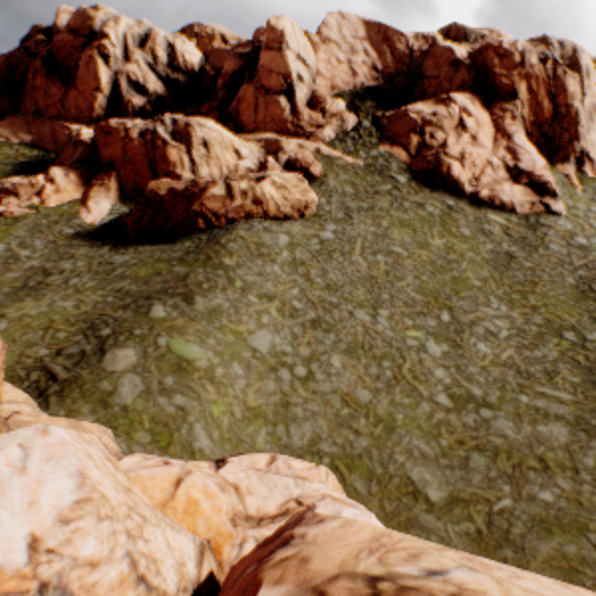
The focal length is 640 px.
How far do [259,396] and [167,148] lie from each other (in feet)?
78.7

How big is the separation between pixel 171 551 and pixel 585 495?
18877mm

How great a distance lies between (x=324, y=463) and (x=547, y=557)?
880cm

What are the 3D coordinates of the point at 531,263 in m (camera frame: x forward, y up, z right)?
(41.38, 2.29, 15.71)

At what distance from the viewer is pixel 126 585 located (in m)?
8.97

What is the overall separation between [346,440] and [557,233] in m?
28.5

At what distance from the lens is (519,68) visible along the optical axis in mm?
53105

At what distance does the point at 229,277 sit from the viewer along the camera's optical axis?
32.3 meters

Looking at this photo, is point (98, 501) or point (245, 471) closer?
point (98, 501)

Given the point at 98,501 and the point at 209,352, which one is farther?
the point at 209,352

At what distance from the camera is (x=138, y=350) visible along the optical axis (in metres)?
26.3

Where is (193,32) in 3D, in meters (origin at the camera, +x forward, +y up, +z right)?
(62.25, 24.50, -9.35)

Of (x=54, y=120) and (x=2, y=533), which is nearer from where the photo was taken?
(x=2, y=533)

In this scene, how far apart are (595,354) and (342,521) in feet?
83.3

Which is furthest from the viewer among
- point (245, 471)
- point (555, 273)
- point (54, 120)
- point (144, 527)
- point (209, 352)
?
point (54, 120)

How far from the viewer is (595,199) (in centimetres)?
5170

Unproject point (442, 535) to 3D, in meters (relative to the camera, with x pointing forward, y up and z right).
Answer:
(21.83, -8.51, 5.19)

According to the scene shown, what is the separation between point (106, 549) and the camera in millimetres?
8795

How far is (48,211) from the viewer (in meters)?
42.0

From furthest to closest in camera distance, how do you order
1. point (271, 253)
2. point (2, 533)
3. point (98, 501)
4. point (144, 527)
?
point (271, 253)
point (144, 527)
point (98, 501)
point (2, 533)

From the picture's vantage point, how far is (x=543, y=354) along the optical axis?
32.4m

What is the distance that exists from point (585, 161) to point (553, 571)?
44.8m

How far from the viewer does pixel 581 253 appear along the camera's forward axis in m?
43.3
